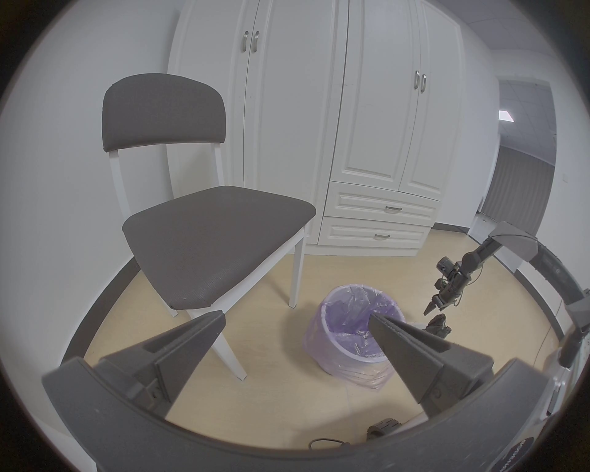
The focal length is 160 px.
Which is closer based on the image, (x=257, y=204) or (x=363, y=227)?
(x=257, y=204)

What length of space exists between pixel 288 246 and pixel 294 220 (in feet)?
0.236

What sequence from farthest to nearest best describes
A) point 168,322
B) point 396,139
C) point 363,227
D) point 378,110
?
1. point 363,227
2. point 396,139
3. point 378,110
4. point 168,322

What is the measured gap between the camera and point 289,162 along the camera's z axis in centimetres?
66.8

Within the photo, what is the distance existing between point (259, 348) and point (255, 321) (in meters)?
0.108

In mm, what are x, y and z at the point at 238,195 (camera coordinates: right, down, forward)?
(-157, -115, 427)

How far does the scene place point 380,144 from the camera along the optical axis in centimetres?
63.1

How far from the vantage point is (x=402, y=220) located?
0.840 m

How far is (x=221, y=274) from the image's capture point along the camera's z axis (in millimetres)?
176

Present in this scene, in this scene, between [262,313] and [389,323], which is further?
[262,313]

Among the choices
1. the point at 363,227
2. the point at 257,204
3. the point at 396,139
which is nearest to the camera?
the point at 257,204

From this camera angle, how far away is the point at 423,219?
84.2cm

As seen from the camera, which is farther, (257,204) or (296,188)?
(296,188)

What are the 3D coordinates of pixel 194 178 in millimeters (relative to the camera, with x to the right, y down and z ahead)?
(-481, -279, 662)

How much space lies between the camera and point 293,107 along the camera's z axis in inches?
21.47

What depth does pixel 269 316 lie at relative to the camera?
578 mm

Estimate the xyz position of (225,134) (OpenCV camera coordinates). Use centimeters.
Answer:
(-24.4, -36.0, 47.4)

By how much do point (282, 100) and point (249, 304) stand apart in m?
0.855

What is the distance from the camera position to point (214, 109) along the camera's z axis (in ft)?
1.310

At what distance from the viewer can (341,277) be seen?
2.664ft

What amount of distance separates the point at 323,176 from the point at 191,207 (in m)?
0.573

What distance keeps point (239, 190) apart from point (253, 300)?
0.447 m

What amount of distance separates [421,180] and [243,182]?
0.954 meters
